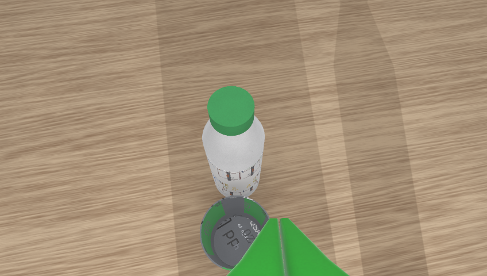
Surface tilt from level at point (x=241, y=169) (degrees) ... 90 deg
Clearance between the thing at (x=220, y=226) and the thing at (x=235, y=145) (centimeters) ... 1.2 centimetres
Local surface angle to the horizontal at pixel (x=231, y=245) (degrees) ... 0 deg
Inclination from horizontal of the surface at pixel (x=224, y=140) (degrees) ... 69 deg
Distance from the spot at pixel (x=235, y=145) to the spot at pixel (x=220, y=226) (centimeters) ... 12.4 centimetres
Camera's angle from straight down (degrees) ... 25 deg
